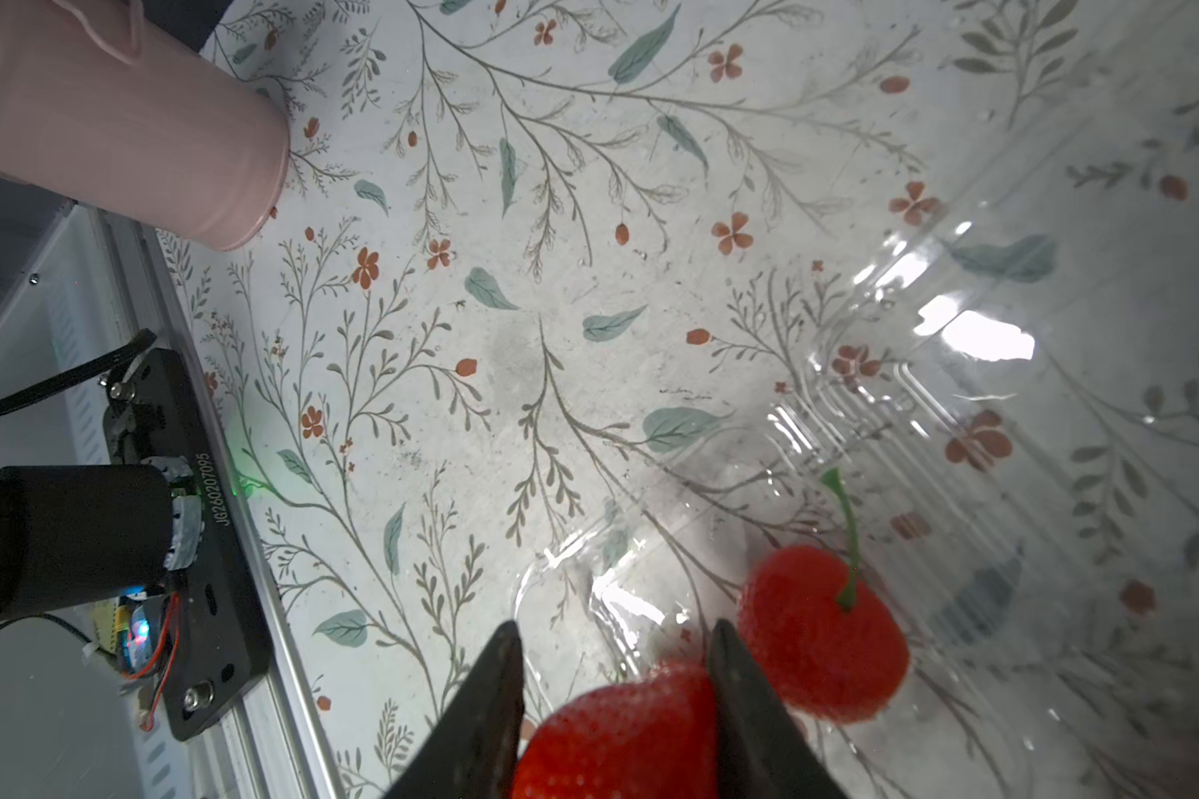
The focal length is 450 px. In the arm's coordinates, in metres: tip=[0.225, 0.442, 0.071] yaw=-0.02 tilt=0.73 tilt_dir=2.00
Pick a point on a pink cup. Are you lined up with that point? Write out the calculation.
Pink cup: pixel (138, 118)
Going straight down, the gripper lands at: (684, 587)
Error right in the image ≈ -0.233 m
Error up in the image ≈ 0.179 m
Image right, in the arm's axes = (cos(yaw), sin(yaw)) = (cos(-0.02), sin(-0.02)) = (1.000, -0.020)
Image up, in the arm's axes = (-sin(yaw), cos(yaw)) = (0.020, 1.000)
Move = error right × image right + error up × image up = -0.233 × (1.000, -0.020) + 0.179 × (0.020, 1.000) = (-0.229, 0.184) m
Goal = tip + move = (0.225, 0.442) + (-0.229, 0.184) = (-0.004, 0.626) m
Distance to move = √((-0.229)² + 0.184²) = 0.294 m
Lined up (within 0.02 m)? 0.294 ≥ 0.02, so no
